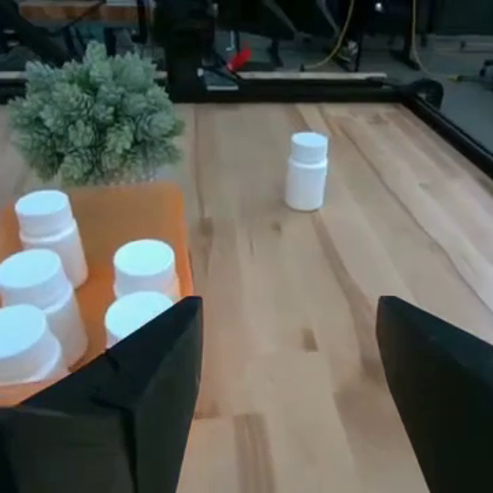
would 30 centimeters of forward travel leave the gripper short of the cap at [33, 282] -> No
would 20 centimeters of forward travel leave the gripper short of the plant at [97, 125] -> Yes
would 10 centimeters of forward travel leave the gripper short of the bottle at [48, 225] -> Yes
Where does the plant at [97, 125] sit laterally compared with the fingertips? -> 14.3 centimeters left
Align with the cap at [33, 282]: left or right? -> Left
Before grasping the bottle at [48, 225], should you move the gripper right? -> No
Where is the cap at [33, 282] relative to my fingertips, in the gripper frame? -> 13.4 centimeters left; 5.0 centimeters down; 12.6 centimeters forward
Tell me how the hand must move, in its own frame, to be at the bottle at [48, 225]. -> 15.5 centimeters left; 4.0 centimeters down; 19.7 centimeters forward
